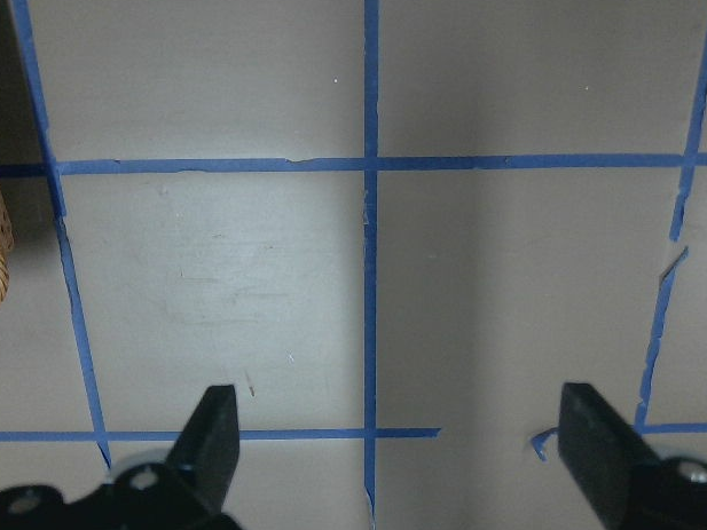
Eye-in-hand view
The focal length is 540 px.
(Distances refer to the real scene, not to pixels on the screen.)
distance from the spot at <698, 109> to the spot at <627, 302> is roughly 15.6 centimeters
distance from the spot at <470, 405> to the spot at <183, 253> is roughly 27.5 centimeters
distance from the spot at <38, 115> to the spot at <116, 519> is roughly 38.7 centimeters
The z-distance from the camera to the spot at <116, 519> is 8.9 centimeters.
